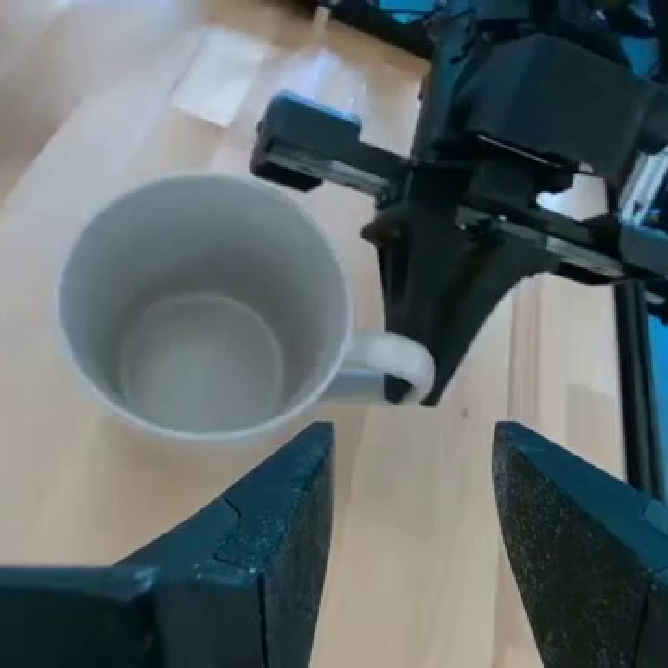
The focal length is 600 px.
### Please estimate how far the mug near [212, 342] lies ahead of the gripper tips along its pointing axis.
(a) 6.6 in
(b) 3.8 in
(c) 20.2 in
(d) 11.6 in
a

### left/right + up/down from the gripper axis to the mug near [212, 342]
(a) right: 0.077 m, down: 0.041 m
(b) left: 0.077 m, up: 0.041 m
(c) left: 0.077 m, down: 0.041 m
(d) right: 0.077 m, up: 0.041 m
c

